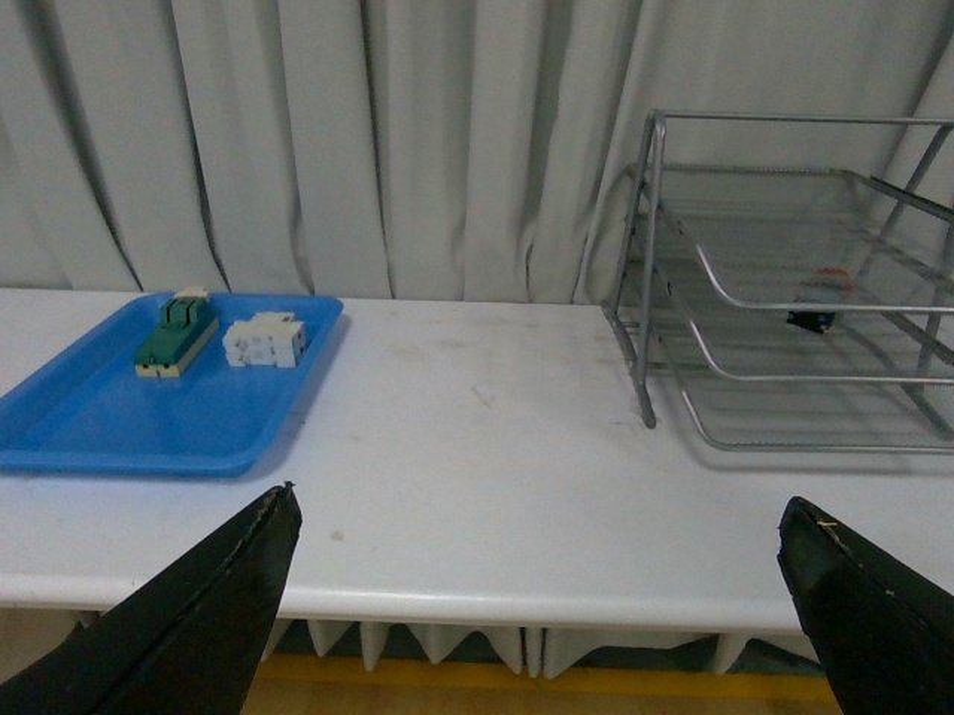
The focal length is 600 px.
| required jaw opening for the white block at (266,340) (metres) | 0.083 |
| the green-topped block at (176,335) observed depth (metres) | 0.639 |
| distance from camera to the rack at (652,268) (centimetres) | 55.2 |
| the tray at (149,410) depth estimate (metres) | 0.573 |
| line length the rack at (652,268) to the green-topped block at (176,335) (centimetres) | 49.8 |
